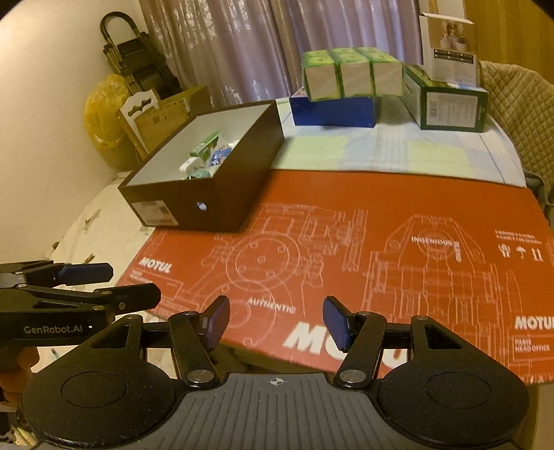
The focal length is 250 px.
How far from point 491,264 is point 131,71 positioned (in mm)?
2171

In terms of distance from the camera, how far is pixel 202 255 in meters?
0.43

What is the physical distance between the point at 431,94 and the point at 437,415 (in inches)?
27.00

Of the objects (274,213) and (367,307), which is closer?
(367,307)

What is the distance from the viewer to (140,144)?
137.3 centimetres

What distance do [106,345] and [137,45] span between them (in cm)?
228.9

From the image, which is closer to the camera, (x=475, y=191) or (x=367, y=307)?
(x=367, y=307)

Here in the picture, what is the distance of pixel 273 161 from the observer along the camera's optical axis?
0.59 meters

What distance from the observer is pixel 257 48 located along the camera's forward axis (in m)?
1.43

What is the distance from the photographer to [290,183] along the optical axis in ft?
1.71

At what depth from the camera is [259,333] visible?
0.31 metres

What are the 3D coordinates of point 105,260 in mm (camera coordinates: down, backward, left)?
(94, -967, 762)

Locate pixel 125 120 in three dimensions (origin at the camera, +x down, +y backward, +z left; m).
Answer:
(-0.715, -1.245, 0.911)

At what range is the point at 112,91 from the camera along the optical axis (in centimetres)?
118.7

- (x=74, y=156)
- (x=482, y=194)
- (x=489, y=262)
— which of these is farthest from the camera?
(x=74, y=156)

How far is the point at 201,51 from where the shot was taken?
1.50 m

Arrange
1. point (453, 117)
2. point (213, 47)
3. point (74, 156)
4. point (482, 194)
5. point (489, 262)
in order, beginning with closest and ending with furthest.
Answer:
1. point (489, 262)
2. point (482, 194)
3. point (453, 117)
4. point (74, 156)
5. point (213, 47)

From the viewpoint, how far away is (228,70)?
1.60m

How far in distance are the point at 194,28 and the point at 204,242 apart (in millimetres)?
1851

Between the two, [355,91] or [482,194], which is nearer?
[482,194]

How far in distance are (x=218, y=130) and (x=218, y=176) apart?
38.0cm

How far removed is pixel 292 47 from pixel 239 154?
1.37 meters

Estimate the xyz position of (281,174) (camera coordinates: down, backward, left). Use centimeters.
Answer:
(-14.1, -55.1, -1.1)
